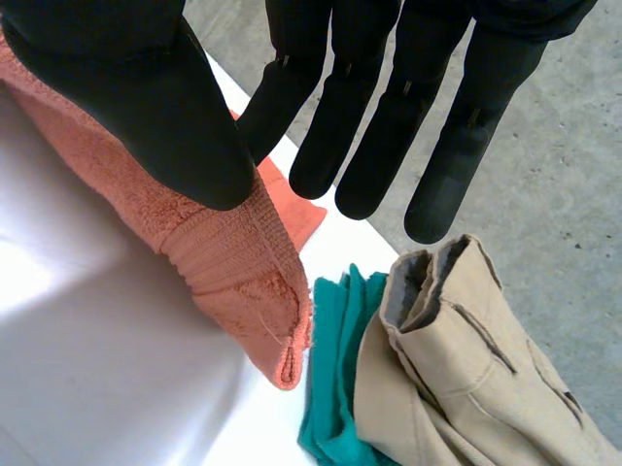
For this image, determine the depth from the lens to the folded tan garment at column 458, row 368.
approximately 185 millimetres
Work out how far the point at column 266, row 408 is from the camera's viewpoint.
approximately 212 millimetres
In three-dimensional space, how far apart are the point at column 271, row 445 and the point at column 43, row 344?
approximately 120 millimetres
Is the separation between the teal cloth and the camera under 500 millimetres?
yes
